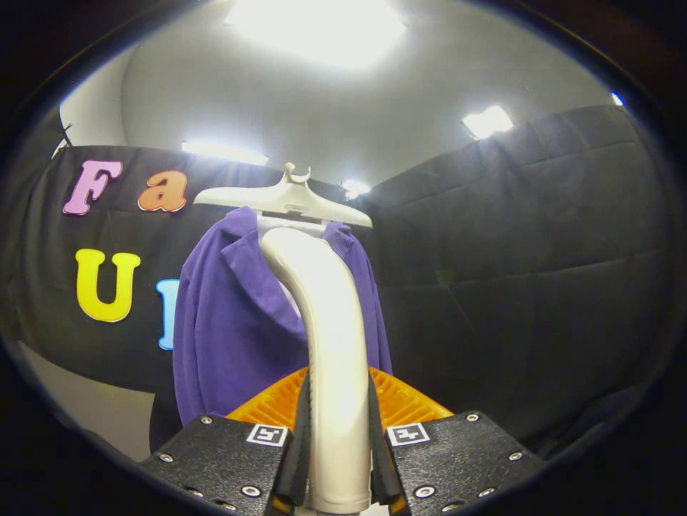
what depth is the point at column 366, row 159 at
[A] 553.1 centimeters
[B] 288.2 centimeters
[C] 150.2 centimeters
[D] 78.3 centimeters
B
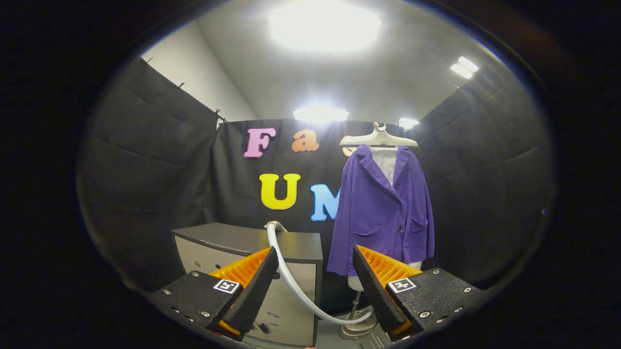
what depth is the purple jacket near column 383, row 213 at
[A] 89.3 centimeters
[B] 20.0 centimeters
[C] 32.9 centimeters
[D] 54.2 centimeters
D
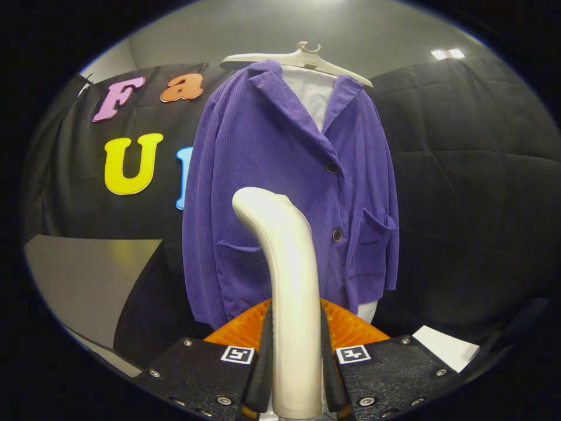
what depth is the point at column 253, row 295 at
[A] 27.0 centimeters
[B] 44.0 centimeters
A
